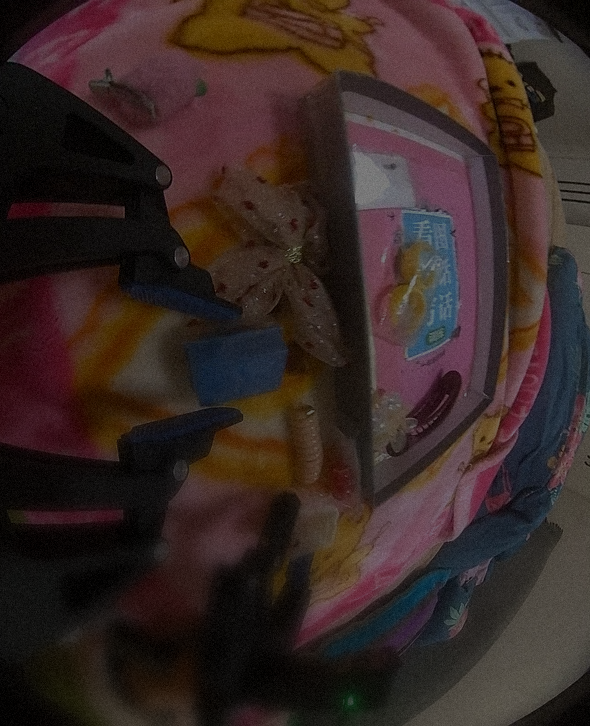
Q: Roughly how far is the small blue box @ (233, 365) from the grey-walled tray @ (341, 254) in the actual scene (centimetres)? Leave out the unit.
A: 7.7
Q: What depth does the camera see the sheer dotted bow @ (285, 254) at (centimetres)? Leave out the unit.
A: 12.5
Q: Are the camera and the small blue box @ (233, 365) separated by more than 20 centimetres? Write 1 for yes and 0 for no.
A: 0
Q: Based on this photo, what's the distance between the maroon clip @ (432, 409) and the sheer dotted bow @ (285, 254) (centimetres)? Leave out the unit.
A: 20.2
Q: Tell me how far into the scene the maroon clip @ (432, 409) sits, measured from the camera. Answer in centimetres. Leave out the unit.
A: 24.3
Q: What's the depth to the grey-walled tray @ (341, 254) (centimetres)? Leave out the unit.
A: 13.1
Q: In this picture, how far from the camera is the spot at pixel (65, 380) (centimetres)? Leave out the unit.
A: 9.7
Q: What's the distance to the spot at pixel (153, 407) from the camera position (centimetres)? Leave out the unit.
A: 12.6
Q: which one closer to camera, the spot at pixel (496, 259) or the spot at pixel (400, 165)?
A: spot at pixel (400, 165)
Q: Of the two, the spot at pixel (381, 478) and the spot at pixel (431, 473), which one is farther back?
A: spot at pixel (431, 473)
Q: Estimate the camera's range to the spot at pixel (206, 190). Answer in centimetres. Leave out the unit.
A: 11.1
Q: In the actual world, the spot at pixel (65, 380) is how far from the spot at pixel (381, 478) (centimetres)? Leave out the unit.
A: 24.7
